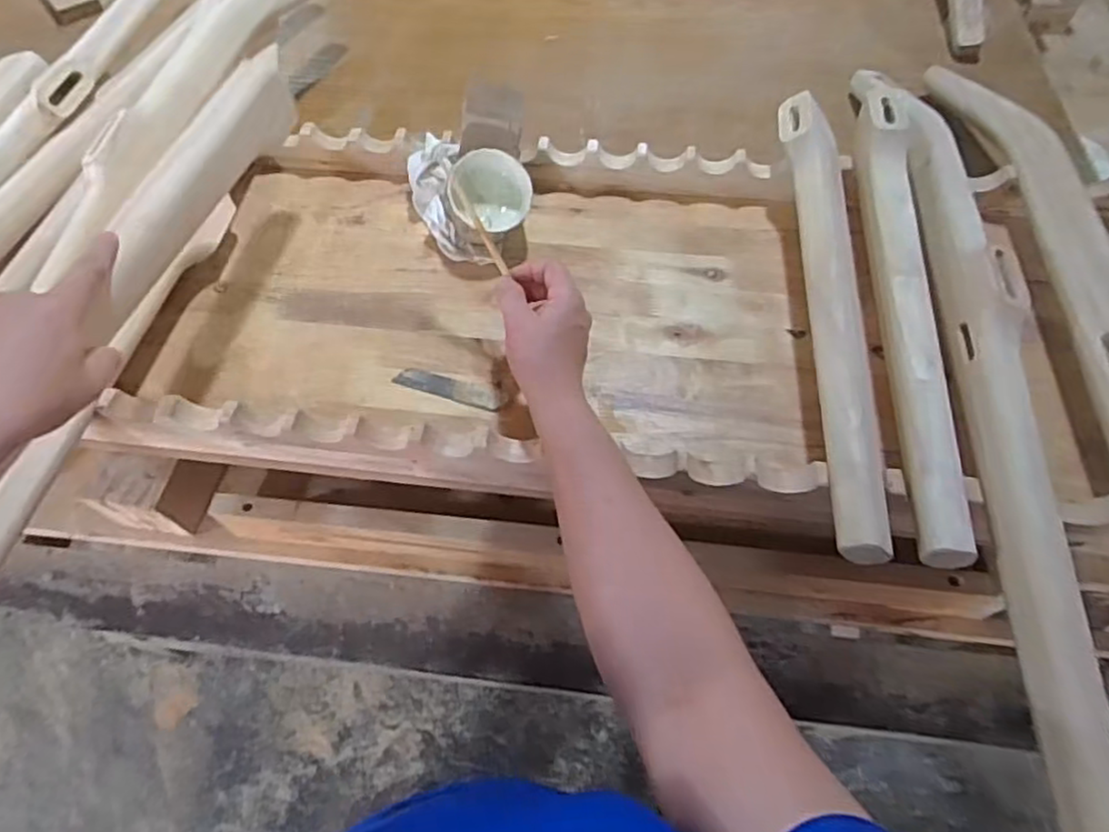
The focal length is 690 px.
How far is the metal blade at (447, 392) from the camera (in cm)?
59.2
